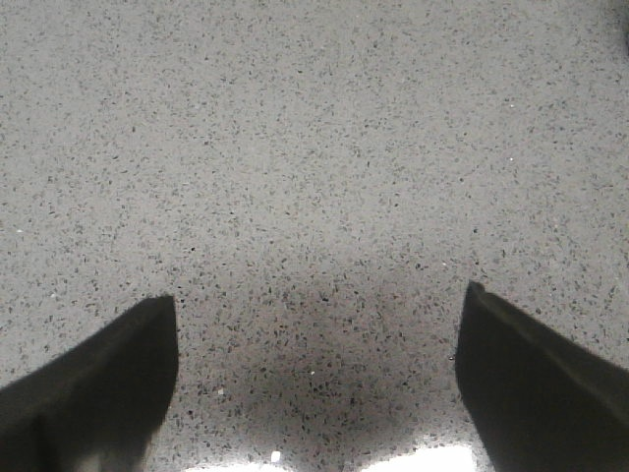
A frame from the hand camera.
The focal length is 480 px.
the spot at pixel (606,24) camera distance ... 33.5 cm
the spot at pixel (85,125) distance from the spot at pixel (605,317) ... 33.2 cm
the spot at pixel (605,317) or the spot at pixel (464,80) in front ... the spot at pixel (605,317)
